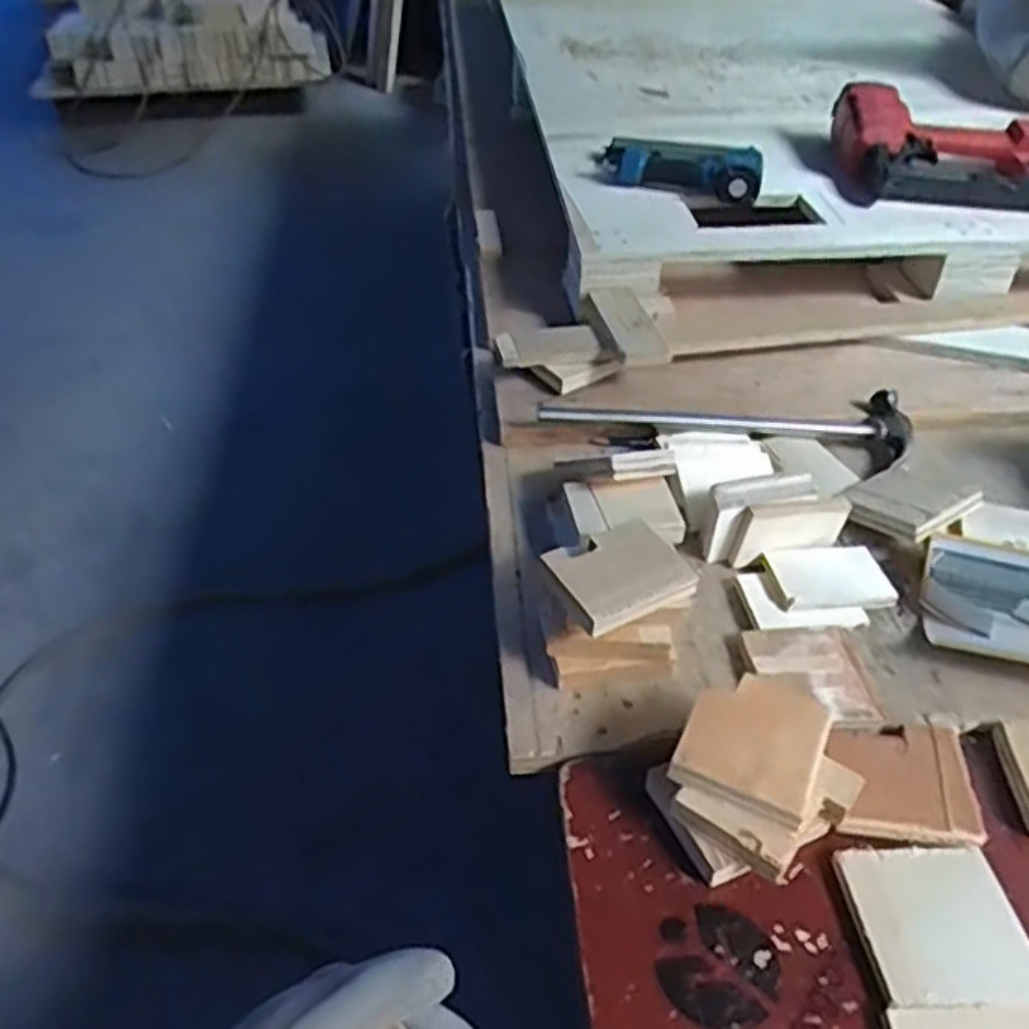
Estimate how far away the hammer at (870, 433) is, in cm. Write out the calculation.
Edge pixels: (540, 421), (897, 407)
Physical size across the view ≈ 34.3 cm
Apparent size = √((897 - 540)² + (421 - 407)²) = 357 px
Focal length ≈ 880 px
Depth = focal length × physical size / apparent size = 880 × 34.3 / 357 = 84.5 cm
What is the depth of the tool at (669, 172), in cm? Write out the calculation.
Edge pixels: (595, 163), (762, 175)
Physical size across the view ≈ 20.8 cm
Apparent size = √((762 - 595)² + (175 - 163)²) = 167 px
Depth = focal length × physical size / apparent size = 880 × 20.8 / 167 = 109.6 cm
